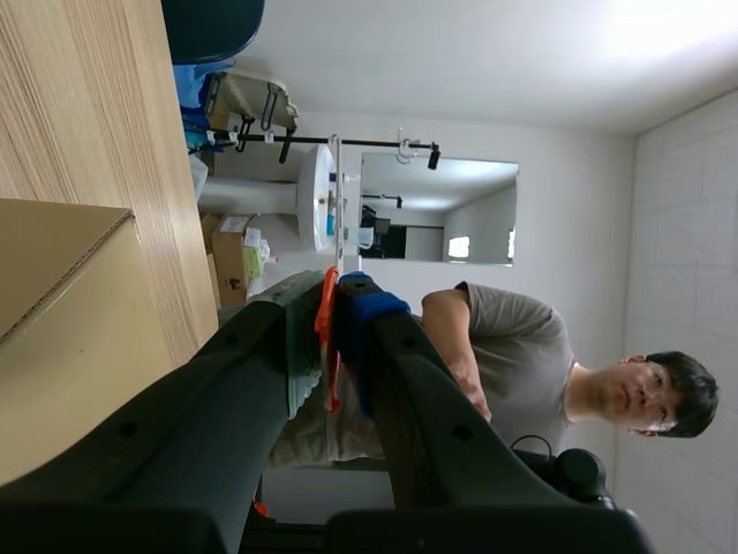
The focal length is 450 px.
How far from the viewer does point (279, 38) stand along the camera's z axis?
1.629m

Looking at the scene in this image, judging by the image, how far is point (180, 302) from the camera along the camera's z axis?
489mm

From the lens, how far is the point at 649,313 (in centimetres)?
221.2

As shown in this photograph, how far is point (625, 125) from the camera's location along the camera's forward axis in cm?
224.7

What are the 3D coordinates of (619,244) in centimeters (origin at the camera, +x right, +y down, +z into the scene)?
(130.0, -16.1, 239.0)

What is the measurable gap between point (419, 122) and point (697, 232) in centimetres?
139.3

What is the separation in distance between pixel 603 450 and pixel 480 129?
1.865 metres

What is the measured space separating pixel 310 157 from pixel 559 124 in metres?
1.290

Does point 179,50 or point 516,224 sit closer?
point 179,50

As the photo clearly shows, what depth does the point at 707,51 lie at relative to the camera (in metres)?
1.546

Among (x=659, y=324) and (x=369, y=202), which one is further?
(x=369, y=202)

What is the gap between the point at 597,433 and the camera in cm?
244.4

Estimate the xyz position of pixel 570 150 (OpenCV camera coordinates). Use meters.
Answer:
(1.027, -0.654, 2.373)

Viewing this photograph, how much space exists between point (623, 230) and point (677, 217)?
33.6 cm

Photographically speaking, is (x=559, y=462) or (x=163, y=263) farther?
(x=559, y=462)

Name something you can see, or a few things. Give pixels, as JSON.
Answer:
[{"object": "person", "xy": [507, 347]}, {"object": "thin orange-red strip", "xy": [329, 347]}]

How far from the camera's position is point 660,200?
2180 mm

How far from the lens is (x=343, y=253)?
2.430 metres
